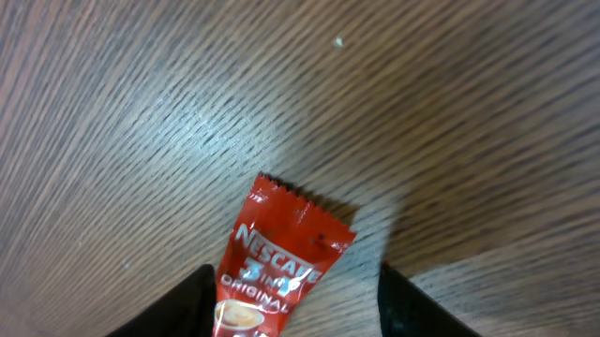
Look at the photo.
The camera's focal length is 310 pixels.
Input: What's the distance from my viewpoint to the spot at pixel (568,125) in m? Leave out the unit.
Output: 0.065
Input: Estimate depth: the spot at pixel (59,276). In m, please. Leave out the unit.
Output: 0.146
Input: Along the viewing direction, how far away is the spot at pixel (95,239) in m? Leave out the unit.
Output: 0.125
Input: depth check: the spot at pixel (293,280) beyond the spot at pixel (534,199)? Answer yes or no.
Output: yes
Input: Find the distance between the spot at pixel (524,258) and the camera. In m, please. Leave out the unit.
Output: 0.080
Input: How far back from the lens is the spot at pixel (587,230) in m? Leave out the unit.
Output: 0.073
